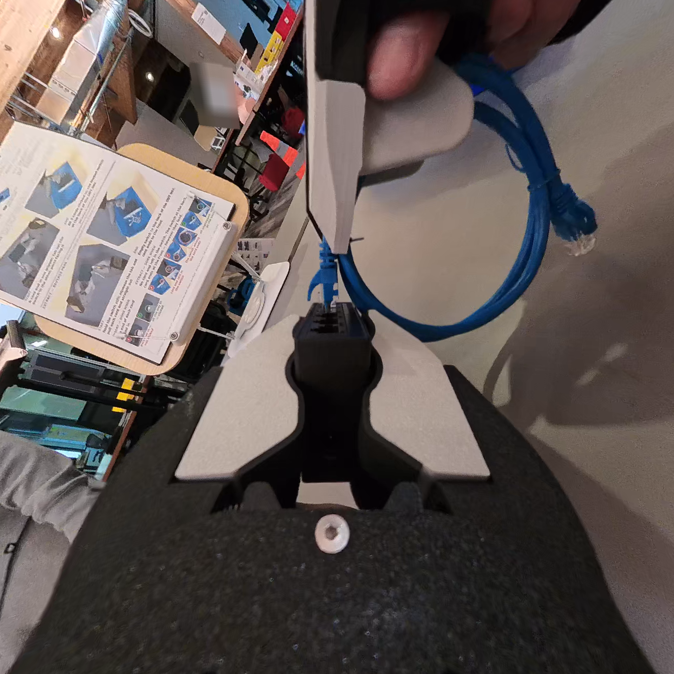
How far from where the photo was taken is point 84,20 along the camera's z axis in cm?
409.2

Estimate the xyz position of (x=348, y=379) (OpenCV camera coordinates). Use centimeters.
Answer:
(0.4, 1.3, 8.7)

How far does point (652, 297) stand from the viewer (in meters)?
0.13

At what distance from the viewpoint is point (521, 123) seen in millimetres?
119

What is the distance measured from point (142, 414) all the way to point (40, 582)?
184.9 centimetres

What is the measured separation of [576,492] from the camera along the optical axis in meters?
0.13

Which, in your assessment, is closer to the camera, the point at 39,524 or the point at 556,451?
the point at 556,451

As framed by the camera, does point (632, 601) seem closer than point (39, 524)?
Yes

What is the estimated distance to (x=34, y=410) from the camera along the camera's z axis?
4.55 meters

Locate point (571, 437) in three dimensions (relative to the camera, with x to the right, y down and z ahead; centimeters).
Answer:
(11.4, 4.9, 13.7)

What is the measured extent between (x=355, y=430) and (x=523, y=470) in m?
0.05

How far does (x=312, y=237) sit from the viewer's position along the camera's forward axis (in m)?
0.51

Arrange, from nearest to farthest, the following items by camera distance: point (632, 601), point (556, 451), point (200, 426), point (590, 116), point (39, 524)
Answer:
point (200, 426) → point (632, 601) → point (556, 451) → point (590, 116) → point (39, 524)

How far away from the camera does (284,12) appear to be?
2.48m

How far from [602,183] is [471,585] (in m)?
0.23

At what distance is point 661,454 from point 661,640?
6.3cm

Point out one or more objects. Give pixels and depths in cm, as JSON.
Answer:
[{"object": "wooden board", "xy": [228, 195], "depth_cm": 46.7}, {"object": "small black ethernet switch", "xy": [332, 343], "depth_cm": 8.4}, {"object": "plug", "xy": [324, 281], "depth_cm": 12.5}]

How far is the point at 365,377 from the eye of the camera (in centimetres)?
8.7
